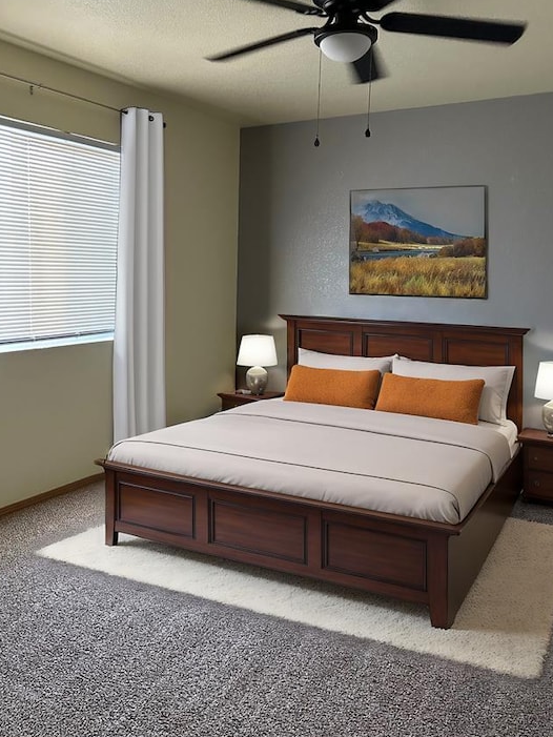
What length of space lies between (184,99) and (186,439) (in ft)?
8.87

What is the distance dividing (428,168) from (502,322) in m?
1.26

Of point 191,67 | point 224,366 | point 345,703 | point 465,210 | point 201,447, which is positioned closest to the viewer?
point 345,703

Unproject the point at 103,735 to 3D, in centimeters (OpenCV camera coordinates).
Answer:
(-53, 111, 217)

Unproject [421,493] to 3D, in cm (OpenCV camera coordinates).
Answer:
(61, 53, 301)

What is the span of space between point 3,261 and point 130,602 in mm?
2094

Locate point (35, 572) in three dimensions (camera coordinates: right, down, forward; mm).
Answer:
(-1135, 958, 3327)

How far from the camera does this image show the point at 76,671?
2.51 metres

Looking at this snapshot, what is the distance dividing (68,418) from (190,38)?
2.42m

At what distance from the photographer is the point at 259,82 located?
4552mm

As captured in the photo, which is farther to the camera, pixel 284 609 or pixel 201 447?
pixel 201 447

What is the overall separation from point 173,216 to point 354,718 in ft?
12.7

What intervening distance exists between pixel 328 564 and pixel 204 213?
131 inches

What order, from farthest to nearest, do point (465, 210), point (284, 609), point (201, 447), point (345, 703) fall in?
point (465, 210) > point (201, 447) > point (284, 609) > point (345, 703)

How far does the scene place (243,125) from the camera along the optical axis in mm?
5894

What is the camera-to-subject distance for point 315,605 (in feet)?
10.1

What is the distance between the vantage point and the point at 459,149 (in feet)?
16.7

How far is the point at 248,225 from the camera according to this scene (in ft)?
19.8

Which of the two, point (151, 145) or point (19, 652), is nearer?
point (19, 652)

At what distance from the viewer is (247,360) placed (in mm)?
5630

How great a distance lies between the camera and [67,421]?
4.53 metres

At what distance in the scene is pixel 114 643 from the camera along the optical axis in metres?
2.71

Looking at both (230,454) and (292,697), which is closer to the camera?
(292,697)
